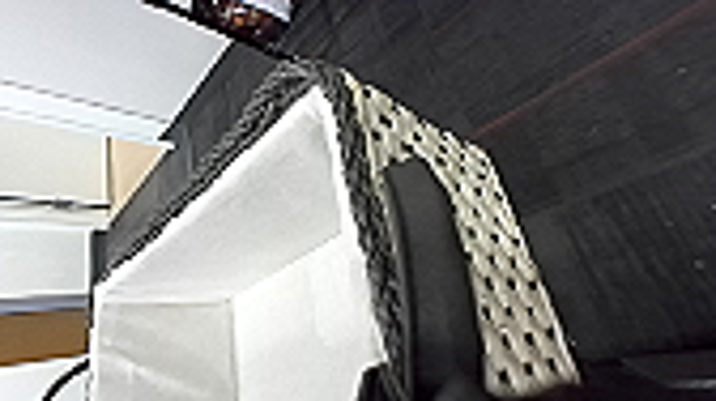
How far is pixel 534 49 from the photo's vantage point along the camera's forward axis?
0.84m

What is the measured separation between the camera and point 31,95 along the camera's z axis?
1666 millimetres

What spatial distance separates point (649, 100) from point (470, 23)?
457 millimetres

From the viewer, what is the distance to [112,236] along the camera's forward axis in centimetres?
298.0

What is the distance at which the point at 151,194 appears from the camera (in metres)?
2.45

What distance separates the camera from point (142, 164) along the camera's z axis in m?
2.50

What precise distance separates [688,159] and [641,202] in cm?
9.9

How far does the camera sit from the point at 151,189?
245.4 centimetres

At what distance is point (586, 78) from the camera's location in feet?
2.52

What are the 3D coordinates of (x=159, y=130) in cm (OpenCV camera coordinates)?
(-106.3, -41.7, 210.2)

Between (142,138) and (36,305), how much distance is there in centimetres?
112.2

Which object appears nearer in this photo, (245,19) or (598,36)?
(598,36)

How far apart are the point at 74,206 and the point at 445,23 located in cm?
326.5

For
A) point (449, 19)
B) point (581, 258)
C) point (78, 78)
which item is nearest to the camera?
point (581, 258)

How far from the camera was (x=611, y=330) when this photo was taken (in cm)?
69.9

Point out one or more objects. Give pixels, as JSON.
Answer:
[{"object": "basket", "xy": [266, 245]}]

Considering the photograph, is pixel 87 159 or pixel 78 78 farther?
pixel 87 159

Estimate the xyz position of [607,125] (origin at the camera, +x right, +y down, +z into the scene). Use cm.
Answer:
(51.6, -15.5, 73.4)
